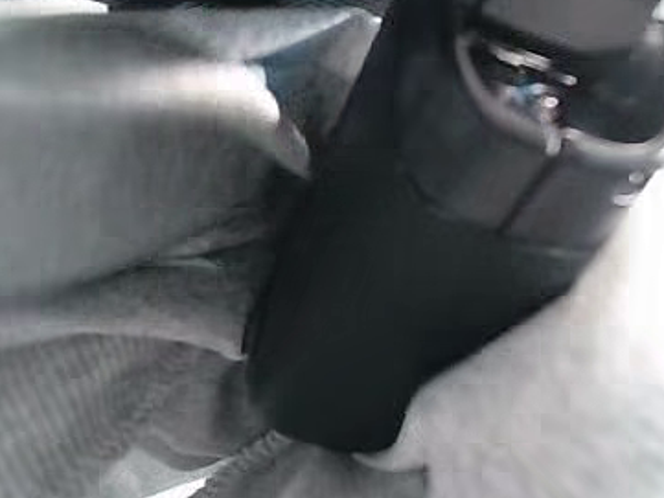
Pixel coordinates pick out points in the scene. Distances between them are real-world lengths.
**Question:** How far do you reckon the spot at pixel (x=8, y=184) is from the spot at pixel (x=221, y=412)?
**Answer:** My estimate is 0.041 metres.

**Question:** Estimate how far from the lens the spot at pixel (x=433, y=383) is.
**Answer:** Close to 0.063 metres.

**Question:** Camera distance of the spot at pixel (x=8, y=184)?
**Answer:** 0.058 metres.

